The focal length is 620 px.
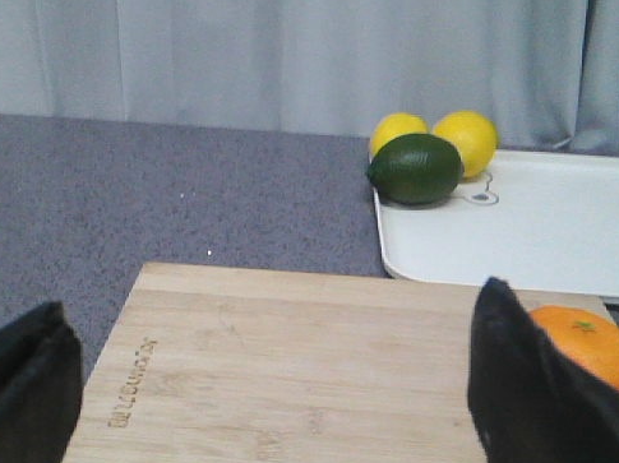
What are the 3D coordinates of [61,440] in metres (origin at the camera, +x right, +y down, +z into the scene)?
(-0.038, 0.032, 0.096)

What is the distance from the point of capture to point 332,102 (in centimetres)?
73.4

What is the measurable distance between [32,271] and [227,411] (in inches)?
8.61

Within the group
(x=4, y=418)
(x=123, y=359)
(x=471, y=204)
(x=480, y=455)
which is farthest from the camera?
(x=471, y=204)

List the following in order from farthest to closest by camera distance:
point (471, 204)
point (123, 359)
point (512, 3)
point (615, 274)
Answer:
point (512, 3) > point (471, 204) > point (615, 274) > point (123, 359)

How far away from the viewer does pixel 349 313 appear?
0.423 metres

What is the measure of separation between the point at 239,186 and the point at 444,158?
0.198 metres

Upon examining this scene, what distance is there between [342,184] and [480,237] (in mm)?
151

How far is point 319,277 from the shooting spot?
1.497 ft

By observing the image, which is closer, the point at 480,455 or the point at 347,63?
the point at 480,455

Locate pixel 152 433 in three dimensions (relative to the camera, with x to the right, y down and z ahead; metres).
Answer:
(-0.081, 0.104, 0.326)

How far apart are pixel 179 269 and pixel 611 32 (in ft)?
1.731

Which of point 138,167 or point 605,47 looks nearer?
point 138,167

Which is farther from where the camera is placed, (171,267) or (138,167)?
(138,167)

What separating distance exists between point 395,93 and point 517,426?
0.663 meters

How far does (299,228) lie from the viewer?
0.548m

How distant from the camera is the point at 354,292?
44.2 cm

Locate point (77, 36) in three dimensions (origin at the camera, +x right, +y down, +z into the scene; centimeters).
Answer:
(-26.1, -22.0, 69.5)

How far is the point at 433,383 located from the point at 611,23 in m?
0.494

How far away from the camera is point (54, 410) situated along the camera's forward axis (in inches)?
3.64

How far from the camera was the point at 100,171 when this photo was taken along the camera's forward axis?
625mm

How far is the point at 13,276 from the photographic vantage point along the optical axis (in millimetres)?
463

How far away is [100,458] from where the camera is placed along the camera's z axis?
0.311 metres
